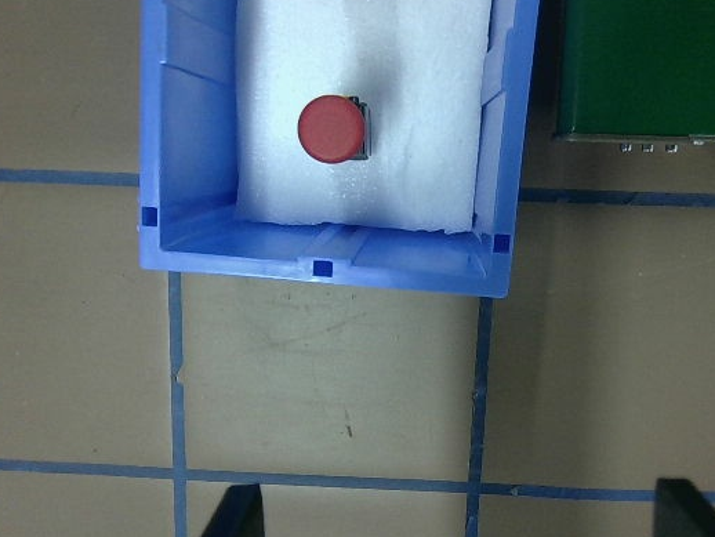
> right of the claw: the red button?
[a] No [b] Yes
a
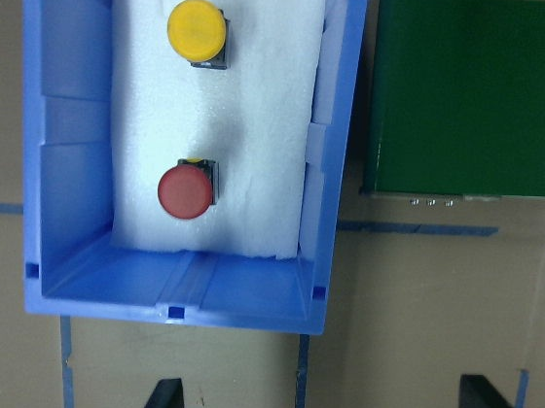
> right of the claw: the red button?
[a] No [b] Yes
a
